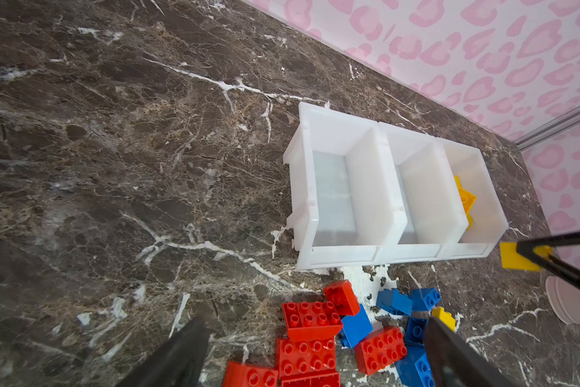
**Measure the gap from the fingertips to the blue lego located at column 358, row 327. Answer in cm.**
Distance is 20.7cm.

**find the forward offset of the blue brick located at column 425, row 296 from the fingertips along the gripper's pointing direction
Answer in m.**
That'd be 0.154m.

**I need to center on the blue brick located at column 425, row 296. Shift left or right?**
Right, that's it.

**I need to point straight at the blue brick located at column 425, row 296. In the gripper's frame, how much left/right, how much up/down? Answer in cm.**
Move the gripper 15.0cm to the right and 15.8cm down.

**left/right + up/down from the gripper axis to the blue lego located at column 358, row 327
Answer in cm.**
In gripper coordinates, pointing the fingers straight at the blue lego located at column 358, row 327 calls for a shift of 5.3cm to the right and 16.3cm down.

